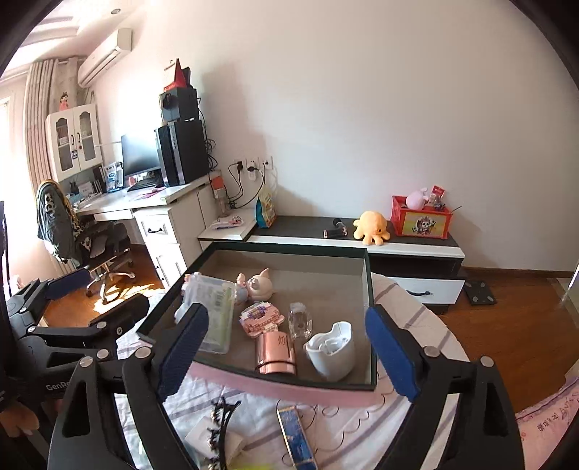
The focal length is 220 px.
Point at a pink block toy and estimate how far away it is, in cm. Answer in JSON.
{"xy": [261, 318], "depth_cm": 27.1}
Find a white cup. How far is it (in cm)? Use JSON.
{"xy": [331, 350], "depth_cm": 20.6}
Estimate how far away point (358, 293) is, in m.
0.33
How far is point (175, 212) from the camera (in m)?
1.02
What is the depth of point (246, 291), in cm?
31.2
